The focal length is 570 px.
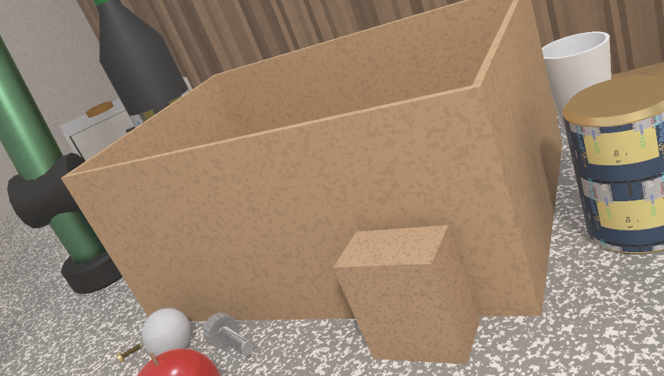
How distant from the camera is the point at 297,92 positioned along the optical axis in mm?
671

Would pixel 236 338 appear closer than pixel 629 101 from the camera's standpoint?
No

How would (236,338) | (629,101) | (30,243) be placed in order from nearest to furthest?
1. (629,101)
2. (236,338)
3. (30,243)

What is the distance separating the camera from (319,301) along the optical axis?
46.5 centimetres

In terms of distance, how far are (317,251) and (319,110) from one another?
27.6cm

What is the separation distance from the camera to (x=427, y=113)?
0.342 m

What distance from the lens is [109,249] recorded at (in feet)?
1.765

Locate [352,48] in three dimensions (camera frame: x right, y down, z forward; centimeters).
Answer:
(2.3, -15.1, 61.7)

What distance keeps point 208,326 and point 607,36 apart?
0.458 meters

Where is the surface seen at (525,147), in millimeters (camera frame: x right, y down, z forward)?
(142, -30, 416)

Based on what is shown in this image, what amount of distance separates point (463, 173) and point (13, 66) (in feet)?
1.780

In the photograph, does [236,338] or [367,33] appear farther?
[367,33]

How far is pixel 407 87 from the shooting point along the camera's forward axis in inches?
24.25

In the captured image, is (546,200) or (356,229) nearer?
(356,229)

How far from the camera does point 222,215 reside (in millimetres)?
455

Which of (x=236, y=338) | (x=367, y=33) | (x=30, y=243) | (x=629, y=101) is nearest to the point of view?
(x=629, y=101)

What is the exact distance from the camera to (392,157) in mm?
367

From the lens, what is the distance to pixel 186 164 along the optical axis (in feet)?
1.445

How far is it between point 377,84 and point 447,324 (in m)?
0.335

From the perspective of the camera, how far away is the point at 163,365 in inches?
15.43

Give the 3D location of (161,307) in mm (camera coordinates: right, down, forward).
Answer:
(-167, 117, 555)

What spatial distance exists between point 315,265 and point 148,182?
0.508ft
